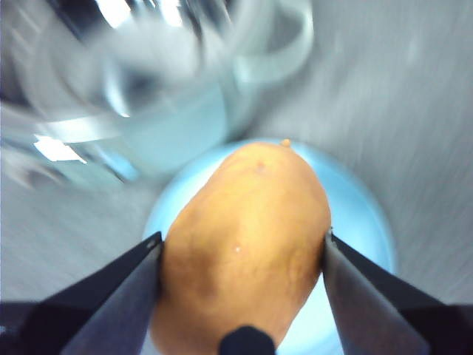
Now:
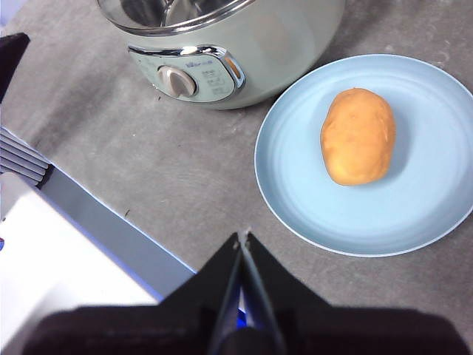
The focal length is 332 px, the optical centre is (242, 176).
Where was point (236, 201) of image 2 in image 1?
hidden
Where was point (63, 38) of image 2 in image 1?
out of view
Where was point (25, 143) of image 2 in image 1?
out of view
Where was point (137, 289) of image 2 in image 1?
out of view
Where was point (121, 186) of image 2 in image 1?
out of view
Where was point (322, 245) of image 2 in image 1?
out of view
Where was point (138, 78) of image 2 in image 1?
out of view
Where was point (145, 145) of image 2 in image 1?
out of view
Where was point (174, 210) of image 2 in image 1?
hidden
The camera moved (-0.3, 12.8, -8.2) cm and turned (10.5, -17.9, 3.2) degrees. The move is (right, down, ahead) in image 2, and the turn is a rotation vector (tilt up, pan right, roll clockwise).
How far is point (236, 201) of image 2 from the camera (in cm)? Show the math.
Same point in image 1: hidden, so can't triangulate
Depth by eye ≈ 35.2 cm
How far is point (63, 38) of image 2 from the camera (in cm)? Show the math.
Same point in image 1: out of view, so can't triangulate
Depth by eye ≈ 58.8 cm
